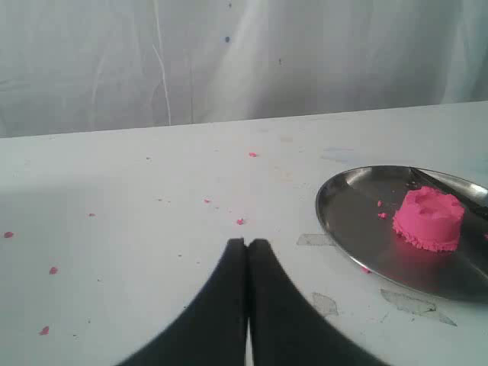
Operator: does the tool need to go right to center on the plate near 358,229
Robot: Yes.
Operator: Estimate the camera's range to the dough near 428,218.
Robot: 0.397 m.
Operator: State whether the dough near 428,218 appears left or right of the gripper.
Robot: Right.
Operator: How far forward must the end effector still travel before its fingertips draw even with the plate near 358,229?
Robot: 0.264 m.
